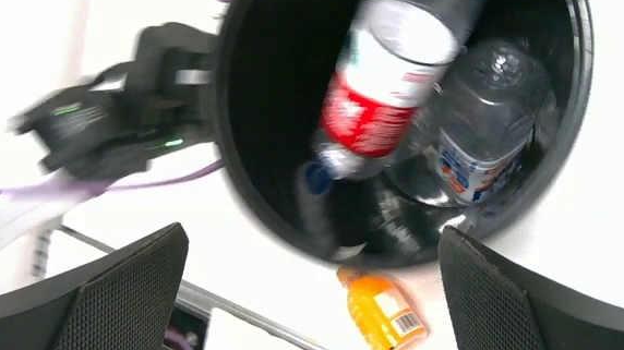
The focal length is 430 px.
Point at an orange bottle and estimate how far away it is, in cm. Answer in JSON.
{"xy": [386, 316], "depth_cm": 45.2}
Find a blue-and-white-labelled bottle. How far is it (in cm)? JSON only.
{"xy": [482, 149], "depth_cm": 34.3}
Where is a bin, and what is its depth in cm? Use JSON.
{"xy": [253, 177], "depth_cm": 30.7}
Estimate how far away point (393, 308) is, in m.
0.459
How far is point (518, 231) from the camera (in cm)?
45.5
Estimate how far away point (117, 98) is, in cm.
34.4
